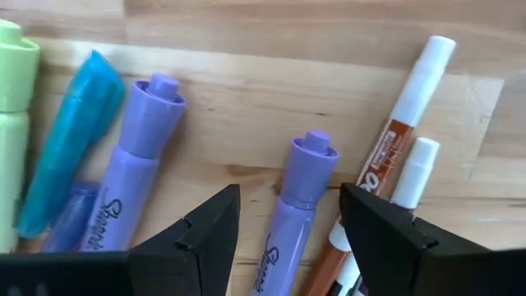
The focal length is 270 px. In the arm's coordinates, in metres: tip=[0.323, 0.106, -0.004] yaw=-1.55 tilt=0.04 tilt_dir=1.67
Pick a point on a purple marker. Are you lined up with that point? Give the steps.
Purple marker: pixel (303, 185)
Where the gripper would land: (292, 194)
Error right in the image ~ 0.004 m
Error up in the image ~ 0.007 m
Image right, in the arm's axes = (cos(yaw), sin(yaw)) = (cos(-1.55), sin(-1.55)) = (0.021, -1.000)
Image up, in the arm's axes = (-sin(yaw), cos(yaw)) = (1.000, 0.021)
Move = error right * image right + error up * image up = 0.004 * (0.021, -1.000) + 0.007 * (1.000, 0.021) = (0.007, -0.004) m
New position = tip + move = (0.323, 0.106) + (0.007, -0.004) = (0.330, 0.102) m
Distance to move = sqrt(0.007**2 + (-0.004)**2) = 0.008 m
Lined up (within 0.02 m)? 0.008 < 0.02, so yes
